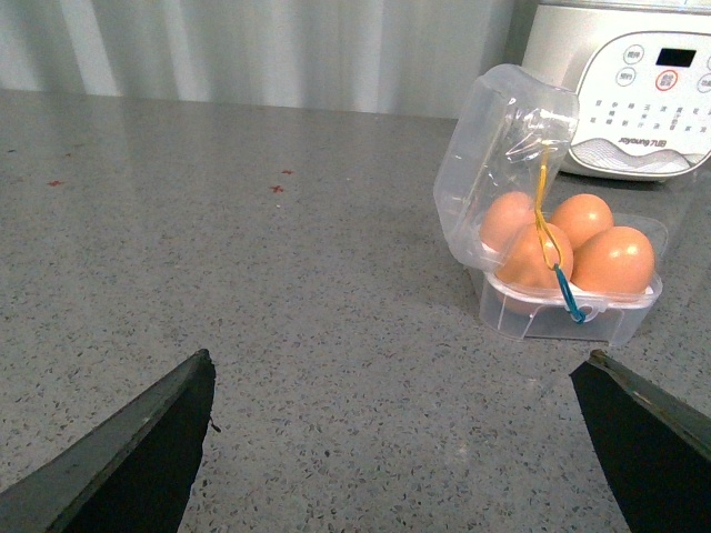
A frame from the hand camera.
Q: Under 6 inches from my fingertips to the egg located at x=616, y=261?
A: No
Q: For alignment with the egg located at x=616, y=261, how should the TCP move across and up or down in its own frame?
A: Right: 5.3 inches; down: 1.8 inches
